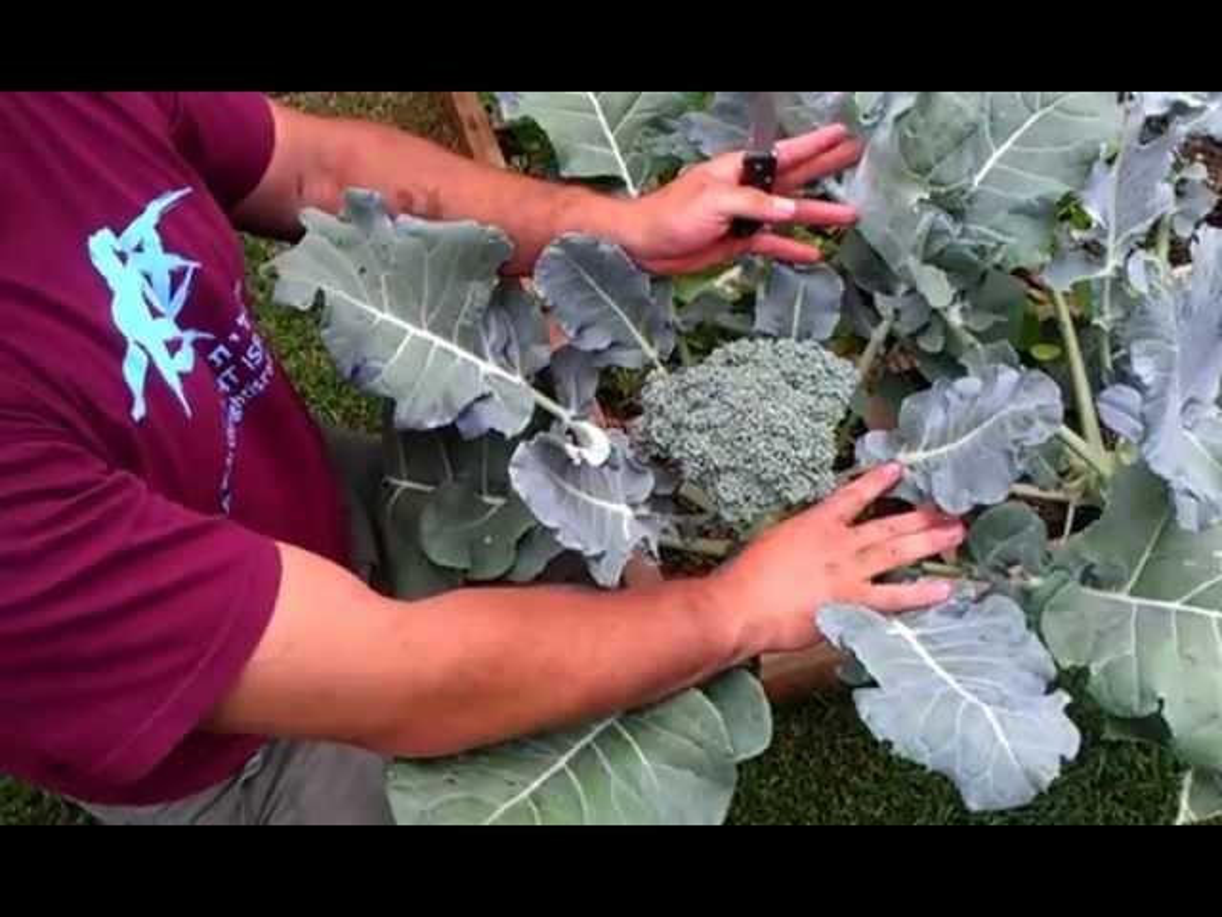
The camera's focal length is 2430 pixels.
Prompt: Any idea how wide the broccoli floret is?
Response: roughly 0.5 feet

Prompt: Tell me how far into the scene the broccoli leaf at (583, 774) sits, measured from the camera.
Response: roughly 5.8 feet

